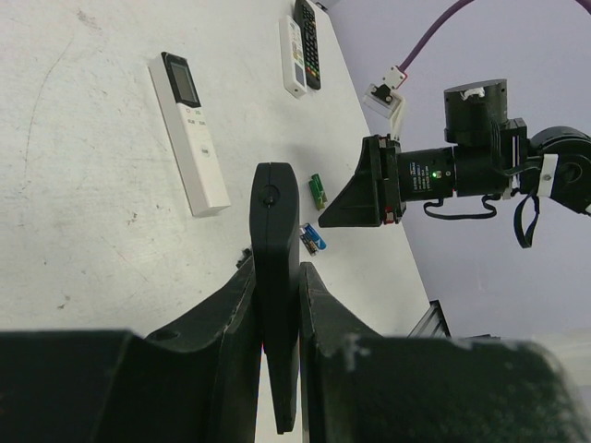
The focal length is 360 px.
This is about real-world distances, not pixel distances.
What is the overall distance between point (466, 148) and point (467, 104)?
1.79 inches

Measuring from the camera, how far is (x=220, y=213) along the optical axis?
35.8 centimetres

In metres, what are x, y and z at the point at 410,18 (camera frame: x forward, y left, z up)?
(0.766, -0.249, 0.441)

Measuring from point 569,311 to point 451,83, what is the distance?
0.500m

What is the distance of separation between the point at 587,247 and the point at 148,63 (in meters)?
0.768

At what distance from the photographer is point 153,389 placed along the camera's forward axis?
0.139 feet

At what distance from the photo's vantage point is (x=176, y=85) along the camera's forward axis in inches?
12.87

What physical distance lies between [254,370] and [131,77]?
304 mm

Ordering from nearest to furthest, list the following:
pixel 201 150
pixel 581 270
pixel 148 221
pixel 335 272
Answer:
pixel 148 221
pixel 201 150
pixel 335 272
pixel 581 270

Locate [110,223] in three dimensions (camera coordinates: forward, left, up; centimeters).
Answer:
(26.4, 13.4, 0.1)

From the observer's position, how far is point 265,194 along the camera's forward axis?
0.103m

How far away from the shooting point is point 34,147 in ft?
0.777

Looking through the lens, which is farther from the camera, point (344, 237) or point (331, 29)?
point (331, 29)

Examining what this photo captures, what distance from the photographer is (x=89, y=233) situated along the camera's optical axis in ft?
0.818

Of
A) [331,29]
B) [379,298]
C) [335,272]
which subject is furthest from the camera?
[331,29]

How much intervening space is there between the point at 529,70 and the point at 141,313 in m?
0.764

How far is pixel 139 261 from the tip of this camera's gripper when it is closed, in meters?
0.167

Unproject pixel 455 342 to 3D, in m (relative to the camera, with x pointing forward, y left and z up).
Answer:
(0.033, -0.015, -0.011)

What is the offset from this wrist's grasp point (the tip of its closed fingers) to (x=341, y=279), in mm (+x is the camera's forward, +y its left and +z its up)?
(362, -72, -58)

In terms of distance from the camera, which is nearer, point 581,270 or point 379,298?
point 379,298

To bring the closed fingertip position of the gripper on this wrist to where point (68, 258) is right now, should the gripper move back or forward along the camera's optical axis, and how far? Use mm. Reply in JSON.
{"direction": "forward", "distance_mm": 84}

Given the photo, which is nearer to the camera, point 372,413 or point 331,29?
point 372,413

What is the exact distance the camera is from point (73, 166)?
0.254 meters

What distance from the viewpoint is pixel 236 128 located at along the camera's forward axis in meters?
0.422

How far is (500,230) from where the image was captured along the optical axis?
28.44 inches

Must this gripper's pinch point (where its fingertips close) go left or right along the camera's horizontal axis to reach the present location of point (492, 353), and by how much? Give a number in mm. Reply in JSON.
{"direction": "right", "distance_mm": 23}

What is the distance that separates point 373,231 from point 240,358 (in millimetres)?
596
